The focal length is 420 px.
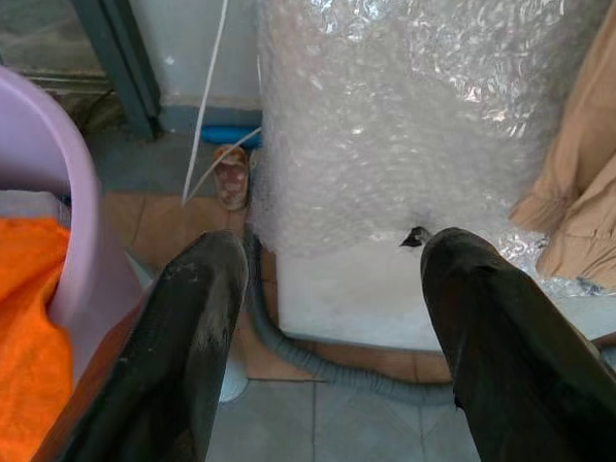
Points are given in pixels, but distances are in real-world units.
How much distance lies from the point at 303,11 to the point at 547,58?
0.106 m

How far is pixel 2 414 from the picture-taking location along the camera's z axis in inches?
6.78

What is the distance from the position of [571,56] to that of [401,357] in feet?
2.330

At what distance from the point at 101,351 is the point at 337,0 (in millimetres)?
162

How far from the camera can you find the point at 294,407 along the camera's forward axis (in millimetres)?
763

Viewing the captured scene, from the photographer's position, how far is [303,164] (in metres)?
0.266

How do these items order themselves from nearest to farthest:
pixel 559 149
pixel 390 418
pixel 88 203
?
pixel 559 149, pixel 88 203, pixel 390 418

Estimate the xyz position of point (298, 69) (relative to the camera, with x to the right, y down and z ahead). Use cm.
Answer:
(-0.5, -8.1, 20.8)

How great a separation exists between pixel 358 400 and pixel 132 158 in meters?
0.715

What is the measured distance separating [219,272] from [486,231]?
24.3 cm

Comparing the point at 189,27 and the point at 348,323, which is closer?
the point at 348,323

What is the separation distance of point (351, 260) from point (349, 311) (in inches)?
7.67

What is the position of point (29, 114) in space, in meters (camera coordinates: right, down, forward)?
(-0.197, -0.082, 0.293)

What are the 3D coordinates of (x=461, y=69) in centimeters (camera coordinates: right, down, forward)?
(6.8, -7.2, 18.4)

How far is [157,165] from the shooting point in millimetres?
953

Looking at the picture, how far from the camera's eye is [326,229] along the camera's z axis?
32.2 cm

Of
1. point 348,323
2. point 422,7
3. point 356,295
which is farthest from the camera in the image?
point 348,323

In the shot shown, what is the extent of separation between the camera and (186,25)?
0.804m

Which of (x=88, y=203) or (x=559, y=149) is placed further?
(x=88, y=203)

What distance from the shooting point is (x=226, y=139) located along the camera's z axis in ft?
3.186

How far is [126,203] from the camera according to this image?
35.78 inches

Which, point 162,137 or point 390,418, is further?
point 162,137

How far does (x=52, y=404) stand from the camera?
0.600 feet
